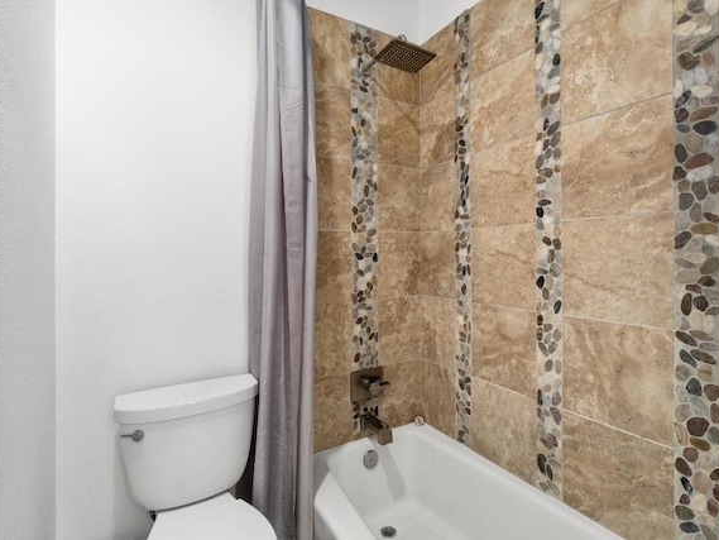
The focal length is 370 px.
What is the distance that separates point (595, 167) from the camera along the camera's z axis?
1126mm

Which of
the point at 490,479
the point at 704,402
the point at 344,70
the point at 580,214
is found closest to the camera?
the point at 704,402

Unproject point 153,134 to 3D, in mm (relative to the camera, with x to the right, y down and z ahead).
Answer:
(-720, -473, 1314)

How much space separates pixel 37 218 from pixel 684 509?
1.90 m

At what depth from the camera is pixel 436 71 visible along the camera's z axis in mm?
1744

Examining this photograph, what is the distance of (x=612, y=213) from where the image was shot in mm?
1086

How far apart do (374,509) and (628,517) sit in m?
0.98

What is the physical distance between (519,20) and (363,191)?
0.87 metres

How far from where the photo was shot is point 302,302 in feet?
4.45

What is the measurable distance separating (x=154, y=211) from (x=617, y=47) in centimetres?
156

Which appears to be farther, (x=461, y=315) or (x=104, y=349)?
(x=461, y=315)

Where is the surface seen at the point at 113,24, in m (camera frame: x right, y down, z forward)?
(-0.82, -0.81, 1.25)

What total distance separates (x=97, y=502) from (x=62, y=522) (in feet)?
0.33

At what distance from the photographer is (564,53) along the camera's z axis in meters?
1.20

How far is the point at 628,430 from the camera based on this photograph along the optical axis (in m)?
1.06

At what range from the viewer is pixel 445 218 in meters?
1.71

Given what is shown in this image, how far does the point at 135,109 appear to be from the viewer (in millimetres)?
1284

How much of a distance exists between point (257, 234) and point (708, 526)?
1564 millimetres

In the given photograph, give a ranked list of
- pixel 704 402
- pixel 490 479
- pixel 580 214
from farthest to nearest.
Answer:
pixel 490 479 → pixel 580 214 → pixel 704 402

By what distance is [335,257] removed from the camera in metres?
1.62

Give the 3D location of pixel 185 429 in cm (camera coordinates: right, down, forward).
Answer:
(-56, 51, 120)

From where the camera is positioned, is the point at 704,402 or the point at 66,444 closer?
the point at 704,402
